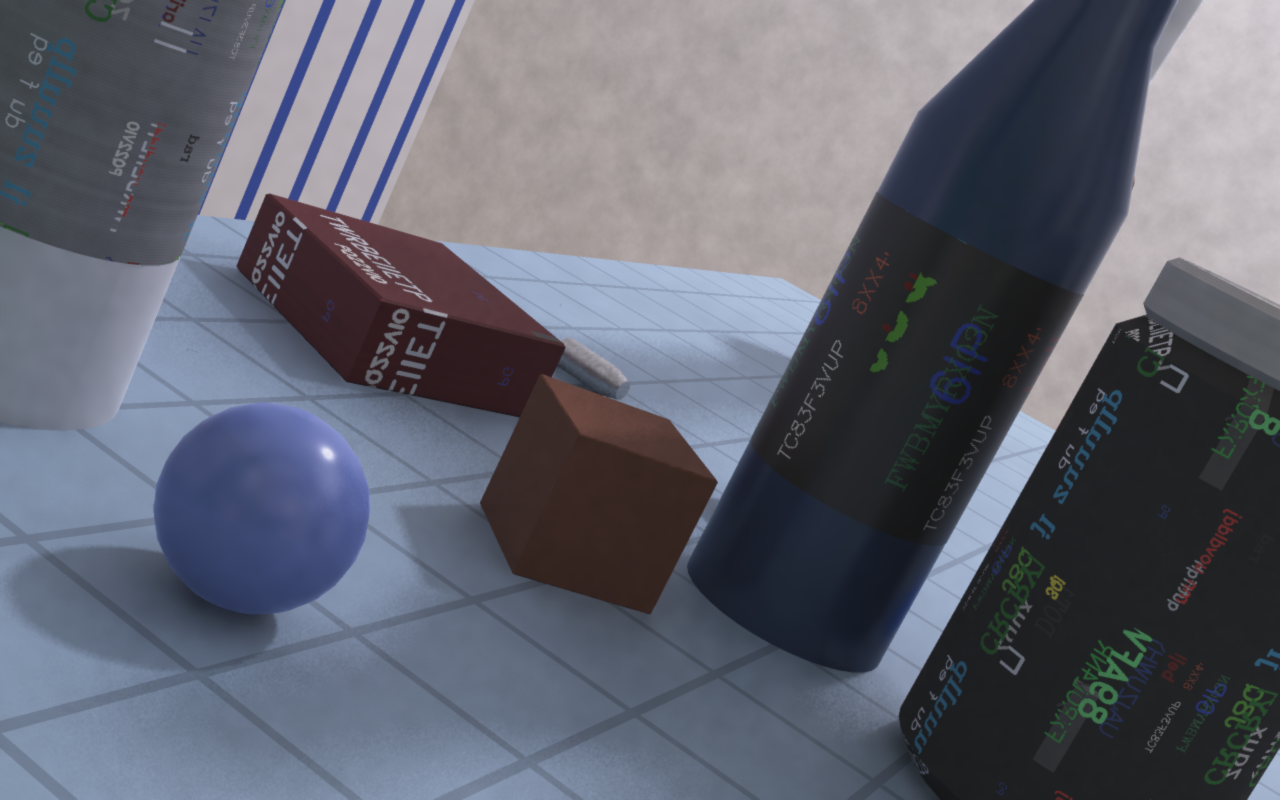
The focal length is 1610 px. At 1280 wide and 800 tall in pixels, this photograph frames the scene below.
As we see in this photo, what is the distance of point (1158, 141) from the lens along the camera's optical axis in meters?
2.558

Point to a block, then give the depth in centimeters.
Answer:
[595,496], 38.3 centimeters

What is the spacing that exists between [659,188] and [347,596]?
2672 mm

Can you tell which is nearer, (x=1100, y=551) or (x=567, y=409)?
(x=1100, y=551)

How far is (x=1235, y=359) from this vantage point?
0.339 meters

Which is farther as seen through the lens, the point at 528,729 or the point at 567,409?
the point at 567,409

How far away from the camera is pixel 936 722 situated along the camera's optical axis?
37.5 centimetres

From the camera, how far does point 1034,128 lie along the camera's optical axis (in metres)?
0.389

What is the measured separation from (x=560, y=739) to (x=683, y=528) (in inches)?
3.46

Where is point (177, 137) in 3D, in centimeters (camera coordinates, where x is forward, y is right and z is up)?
(32.9, -9.5, 5.4)

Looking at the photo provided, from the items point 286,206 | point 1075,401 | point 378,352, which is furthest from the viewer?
point 286,206

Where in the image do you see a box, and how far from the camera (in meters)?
(396, 309), 0.458 meters

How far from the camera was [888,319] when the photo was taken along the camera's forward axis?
0.403 m

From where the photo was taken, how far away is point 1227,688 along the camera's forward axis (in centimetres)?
34.4

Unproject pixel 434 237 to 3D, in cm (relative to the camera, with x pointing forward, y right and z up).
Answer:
(320.2, -40.9, 32.4)

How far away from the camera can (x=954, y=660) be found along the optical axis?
14.84 inches

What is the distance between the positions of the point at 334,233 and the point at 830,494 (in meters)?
0.185

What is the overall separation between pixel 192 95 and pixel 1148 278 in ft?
7.940

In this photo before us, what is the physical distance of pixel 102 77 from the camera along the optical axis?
0.315 m
